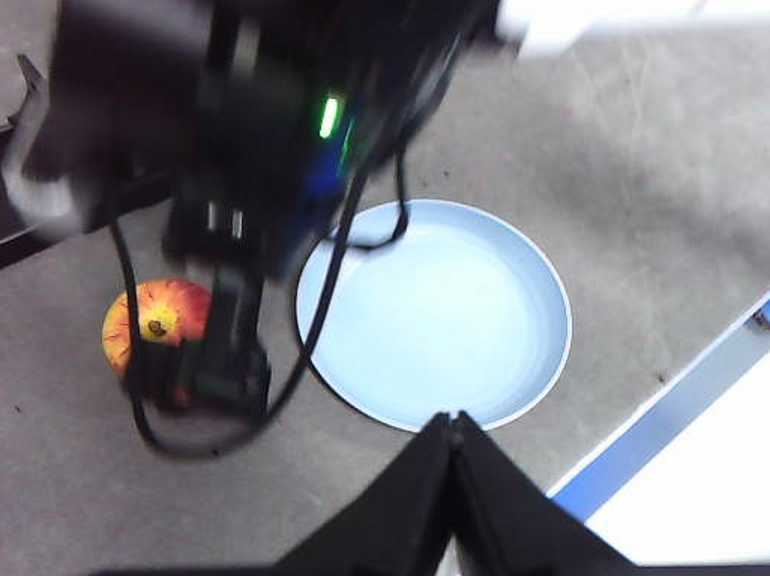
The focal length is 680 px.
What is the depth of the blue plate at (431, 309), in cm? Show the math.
True span ≈ 17.6 cm
Opposite edges: (335, 287), (568, 358)
Apparent span = sqrt((568 - 335)^2 + (358 - 287)^2) = 244 px
Depth = focal length * true span / apparent span = 680 * 17.6 / 244 = 49.0 cm
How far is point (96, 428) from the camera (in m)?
0.42
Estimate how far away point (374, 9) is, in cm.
24.3
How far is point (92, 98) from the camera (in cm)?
24.3
